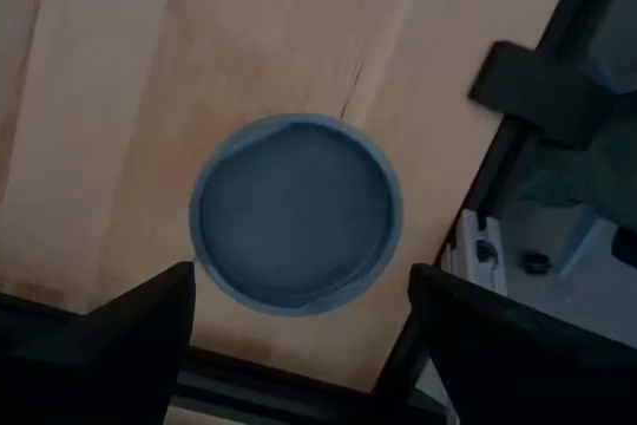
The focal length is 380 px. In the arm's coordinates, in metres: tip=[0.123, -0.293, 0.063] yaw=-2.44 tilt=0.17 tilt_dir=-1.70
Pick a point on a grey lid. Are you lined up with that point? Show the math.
Grey lid: pixel (303, 243)
Going straight down, the gripper lands at: (297, 259)
Offset right in the picture ≈ 0.002 m
Offset up in the picture ≈ 0.006 m
Picture right, in the arm's axes = (cos(yaw), sin(yaw)) = (cos(-2.44), sin(-2.44)) = (-0.764, -0.645)
Picture up, in the arm's axes = (-sin(yaw), cos(yaw)) = (0.645, -0.764)
Move = offset right * picture right + offset up * picture up = 0.002 * (-0.764, -0.645) + 0.006 * (0.645, -0.764) = (0.002, -0.006) m
Target = tip + move = (0.123, -0.293) + (0.002, -0.006) = (0.125, -0.299) m
Length of the move = sqrt(0.002^2 + (-0.006)^2) = 0.006 m
Lined up (within 0.02 m)? 0.006 < 0.02, so yes
